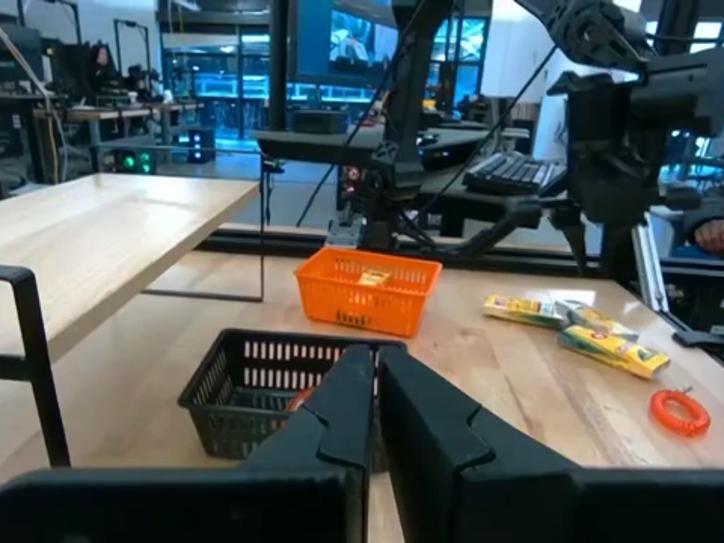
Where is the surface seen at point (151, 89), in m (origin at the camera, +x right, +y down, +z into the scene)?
(-1.705, -1.473, 3.833)

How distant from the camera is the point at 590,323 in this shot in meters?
0.565

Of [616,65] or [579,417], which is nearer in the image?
[579,417]

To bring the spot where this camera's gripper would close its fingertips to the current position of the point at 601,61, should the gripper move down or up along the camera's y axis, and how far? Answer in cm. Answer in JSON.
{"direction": "up", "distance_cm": 21.9}

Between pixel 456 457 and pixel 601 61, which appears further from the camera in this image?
pixel 601 61

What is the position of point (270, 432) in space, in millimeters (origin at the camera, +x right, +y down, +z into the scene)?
(-61, 107, 321)

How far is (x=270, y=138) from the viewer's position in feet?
3.944

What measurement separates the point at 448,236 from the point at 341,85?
49.4 centimetres

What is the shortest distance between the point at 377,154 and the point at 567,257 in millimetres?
361

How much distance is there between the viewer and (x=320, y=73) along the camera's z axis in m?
1.173

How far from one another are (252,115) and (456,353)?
393.7 centimetres

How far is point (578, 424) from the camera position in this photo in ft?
1.366

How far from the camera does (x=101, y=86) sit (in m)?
3.548

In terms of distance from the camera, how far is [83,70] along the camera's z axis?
344.5 centimetres

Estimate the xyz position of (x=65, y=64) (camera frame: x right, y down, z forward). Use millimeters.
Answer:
(-2128, -1492, 3341)

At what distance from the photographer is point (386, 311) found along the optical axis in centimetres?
53.9

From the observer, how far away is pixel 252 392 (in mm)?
415

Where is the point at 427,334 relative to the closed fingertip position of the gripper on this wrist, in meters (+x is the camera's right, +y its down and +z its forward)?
(0.071, 0.051, 0.449)

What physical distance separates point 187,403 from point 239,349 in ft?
0.327

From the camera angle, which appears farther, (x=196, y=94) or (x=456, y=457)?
(x=196, y=94)

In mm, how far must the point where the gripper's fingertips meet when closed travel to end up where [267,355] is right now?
321

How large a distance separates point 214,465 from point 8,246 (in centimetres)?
20.2

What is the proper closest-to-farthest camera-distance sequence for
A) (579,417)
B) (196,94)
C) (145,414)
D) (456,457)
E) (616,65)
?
(456,457), (145,414), (579,417), (616,65), (196,94)

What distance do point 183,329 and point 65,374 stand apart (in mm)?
128

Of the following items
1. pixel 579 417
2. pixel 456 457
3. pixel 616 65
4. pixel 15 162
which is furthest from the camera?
pixel 15 162

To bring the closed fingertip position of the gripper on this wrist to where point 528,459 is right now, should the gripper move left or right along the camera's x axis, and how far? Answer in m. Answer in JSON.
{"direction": "right", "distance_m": 0.019}

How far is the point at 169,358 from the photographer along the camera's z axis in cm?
46.8
